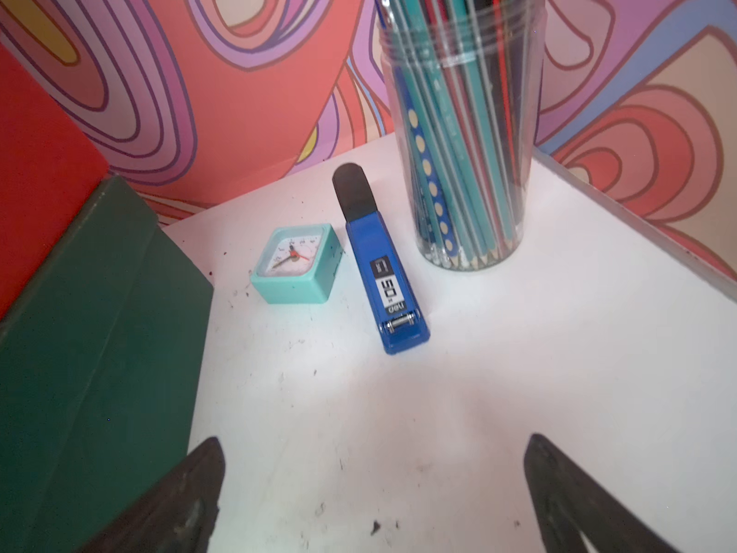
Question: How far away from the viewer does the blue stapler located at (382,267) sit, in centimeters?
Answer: 20.7 centimeters

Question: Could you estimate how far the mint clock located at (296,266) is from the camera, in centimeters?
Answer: 25.0 centimeters

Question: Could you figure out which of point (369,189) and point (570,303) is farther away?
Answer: Point (369,189)

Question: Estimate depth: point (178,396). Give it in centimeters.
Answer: 20.9 centimeters

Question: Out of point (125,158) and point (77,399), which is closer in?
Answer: Point (77,399)

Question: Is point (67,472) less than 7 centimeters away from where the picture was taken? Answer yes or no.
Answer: No

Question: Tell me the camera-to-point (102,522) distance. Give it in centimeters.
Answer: 13.9 centimeters

